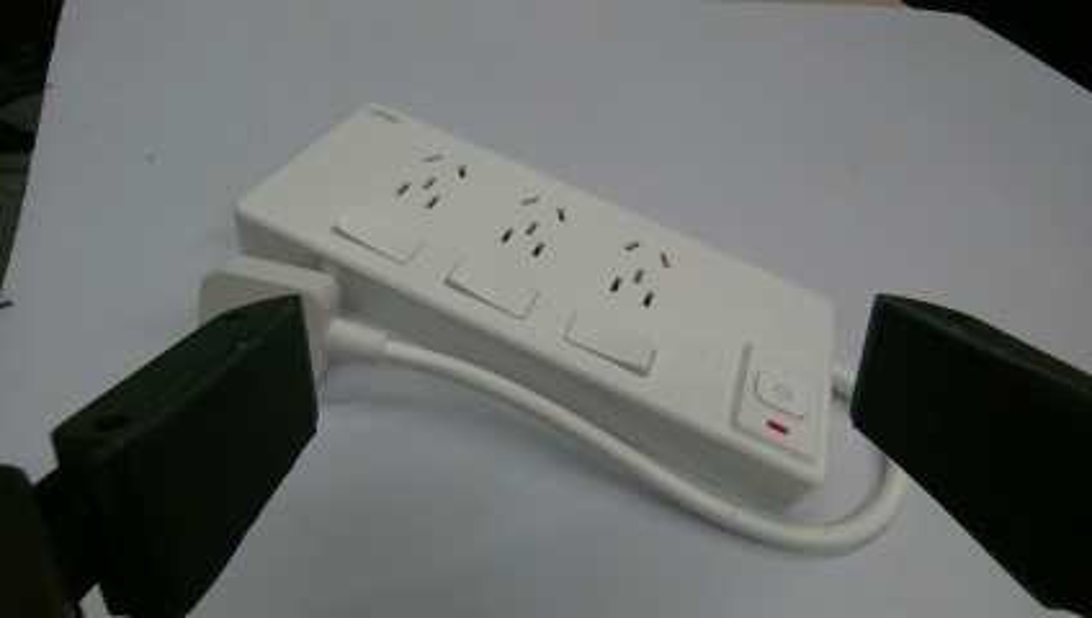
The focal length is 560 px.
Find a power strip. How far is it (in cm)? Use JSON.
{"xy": [482, 261], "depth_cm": 19.3}
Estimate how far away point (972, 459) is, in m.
0.073
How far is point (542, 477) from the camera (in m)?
0.173
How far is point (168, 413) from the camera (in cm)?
6.1
